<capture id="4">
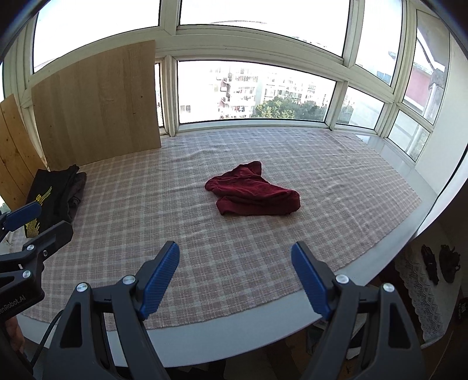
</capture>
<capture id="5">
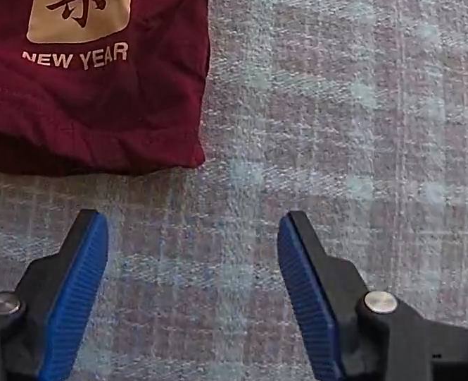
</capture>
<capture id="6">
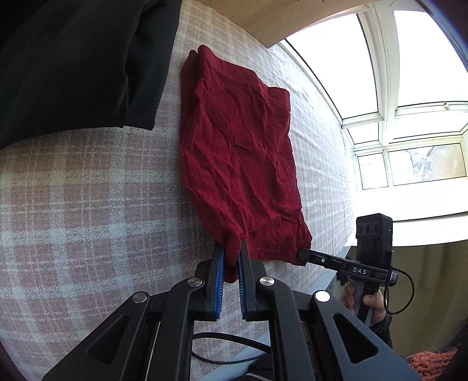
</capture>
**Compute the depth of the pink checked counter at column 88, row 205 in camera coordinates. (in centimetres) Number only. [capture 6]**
10.3

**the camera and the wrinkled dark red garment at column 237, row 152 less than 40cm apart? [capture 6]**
Yes

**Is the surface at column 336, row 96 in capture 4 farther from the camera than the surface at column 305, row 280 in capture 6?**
Yes

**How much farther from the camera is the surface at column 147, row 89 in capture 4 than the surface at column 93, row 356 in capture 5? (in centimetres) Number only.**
31.5

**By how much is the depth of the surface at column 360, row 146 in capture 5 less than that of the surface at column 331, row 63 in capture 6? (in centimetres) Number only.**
31.6

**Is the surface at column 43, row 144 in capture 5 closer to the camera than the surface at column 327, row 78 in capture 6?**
Yes

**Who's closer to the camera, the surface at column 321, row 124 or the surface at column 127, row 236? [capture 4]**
surface at column 127, row 236

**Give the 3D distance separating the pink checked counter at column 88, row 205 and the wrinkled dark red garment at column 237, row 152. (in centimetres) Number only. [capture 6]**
15.0

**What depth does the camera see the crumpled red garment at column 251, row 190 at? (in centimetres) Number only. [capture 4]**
44.0

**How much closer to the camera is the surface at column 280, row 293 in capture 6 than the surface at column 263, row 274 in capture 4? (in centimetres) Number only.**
26.4

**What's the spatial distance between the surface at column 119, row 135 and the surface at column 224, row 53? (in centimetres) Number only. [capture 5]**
6.0

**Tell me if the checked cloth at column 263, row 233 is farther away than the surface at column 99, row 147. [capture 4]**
No

